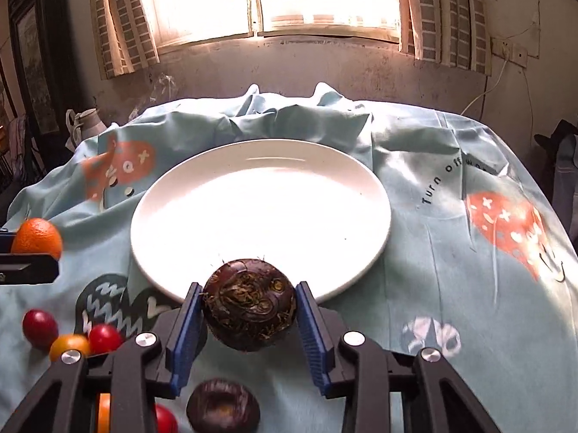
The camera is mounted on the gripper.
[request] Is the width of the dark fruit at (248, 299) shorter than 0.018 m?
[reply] nope
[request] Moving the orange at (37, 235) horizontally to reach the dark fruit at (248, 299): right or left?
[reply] right
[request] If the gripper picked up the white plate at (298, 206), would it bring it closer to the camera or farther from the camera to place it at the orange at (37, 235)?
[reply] closer
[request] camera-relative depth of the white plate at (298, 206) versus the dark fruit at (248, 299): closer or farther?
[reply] farther
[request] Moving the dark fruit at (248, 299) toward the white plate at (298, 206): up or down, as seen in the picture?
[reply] up
